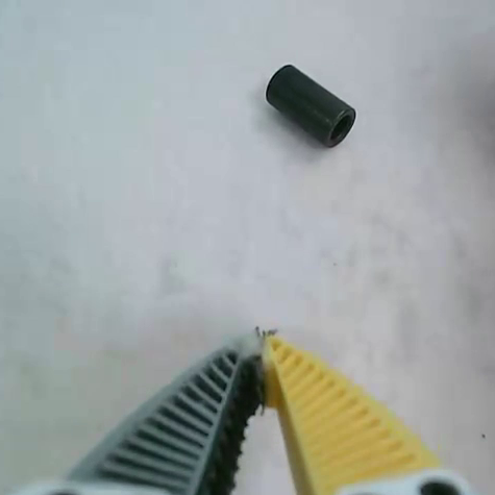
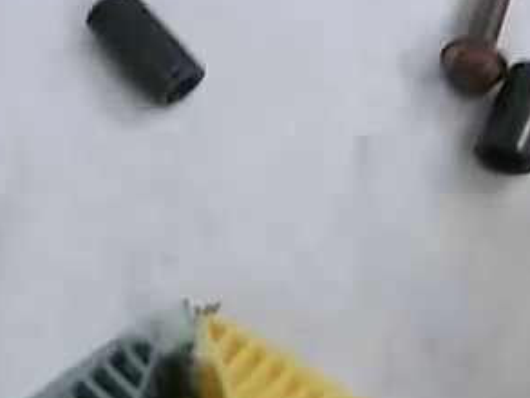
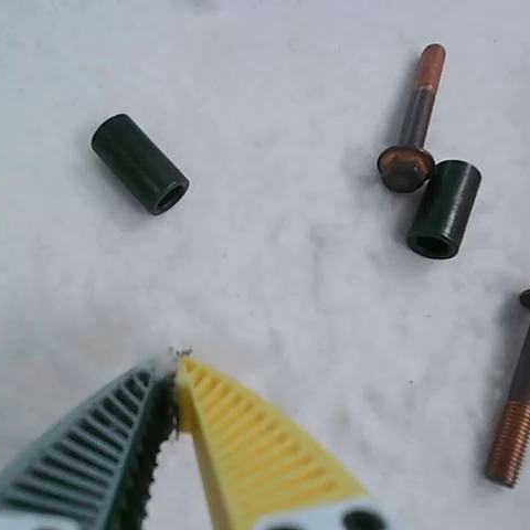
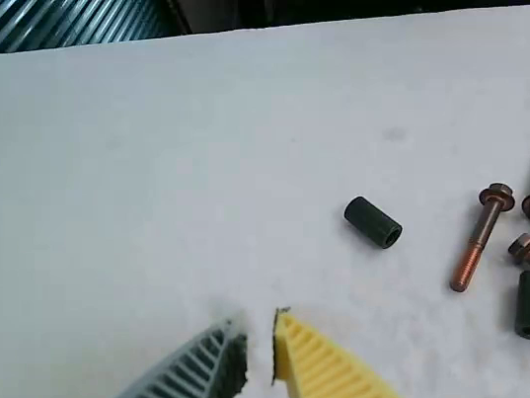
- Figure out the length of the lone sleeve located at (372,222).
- 4 centimeters end to end.
